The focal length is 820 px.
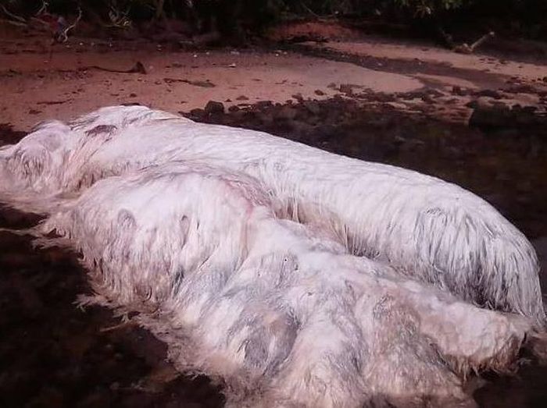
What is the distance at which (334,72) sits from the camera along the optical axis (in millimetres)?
9016

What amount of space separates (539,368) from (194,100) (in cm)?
451

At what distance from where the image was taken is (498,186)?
16.3ft

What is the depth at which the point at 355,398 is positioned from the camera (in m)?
2.58

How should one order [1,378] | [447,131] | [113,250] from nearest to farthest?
[1,378], [113,250], [447,131]

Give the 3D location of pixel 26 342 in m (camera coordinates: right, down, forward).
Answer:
(-0.91, 0.51, 3.00)

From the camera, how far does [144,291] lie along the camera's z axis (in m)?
3.30

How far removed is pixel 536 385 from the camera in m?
2.83

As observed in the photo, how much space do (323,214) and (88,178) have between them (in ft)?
4.45

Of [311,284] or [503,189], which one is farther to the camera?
[503,189]

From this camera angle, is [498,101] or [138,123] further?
[498,101]

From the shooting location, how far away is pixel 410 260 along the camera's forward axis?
314cm

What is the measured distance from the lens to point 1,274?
3.53 meters

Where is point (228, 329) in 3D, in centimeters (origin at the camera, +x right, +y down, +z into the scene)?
(-16, 44, 288)

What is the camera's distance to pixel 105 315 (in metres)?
3.24

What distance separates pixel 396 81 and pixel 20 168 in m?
5.21

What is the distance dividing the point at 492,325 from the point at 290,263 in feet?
2.43

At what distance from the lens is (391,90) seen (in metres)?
8.02

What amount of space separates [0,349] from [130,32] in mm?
8420

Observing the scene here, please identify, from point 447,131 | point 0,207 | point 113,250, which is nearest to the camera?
point 113,250

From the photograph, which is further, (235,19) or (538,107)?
(235,19)

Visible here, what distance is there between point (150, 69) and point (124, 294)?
544 cm

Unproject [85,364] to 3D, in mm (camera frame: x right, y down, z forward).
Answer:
(-664, 569, 2895)
